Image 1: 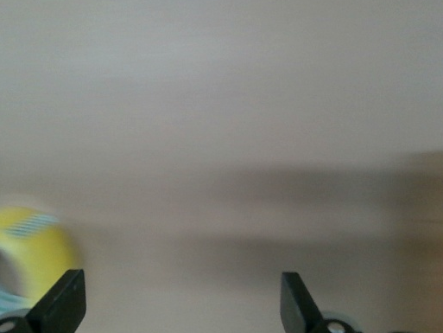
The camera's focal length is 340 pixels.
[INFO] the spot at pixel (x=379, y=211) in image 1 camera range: 283 millimetres.
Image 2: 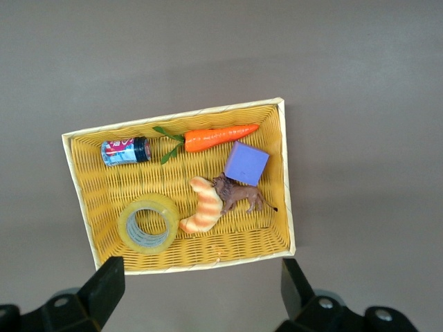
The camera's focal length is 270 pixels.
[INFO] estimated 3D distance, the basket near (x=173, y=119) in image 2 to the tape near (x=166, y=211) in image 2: 171 millimetres.
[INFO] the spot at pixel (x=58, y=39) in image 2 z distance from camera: 498 millimetres.
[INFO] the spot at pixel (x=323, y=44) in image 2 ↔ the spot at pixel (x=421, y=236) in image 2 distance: 446 millimetres.
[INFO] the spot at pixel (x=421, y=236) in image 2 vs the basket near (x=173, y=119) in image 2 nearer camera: The basket near (x=173, y=119) in image 2.
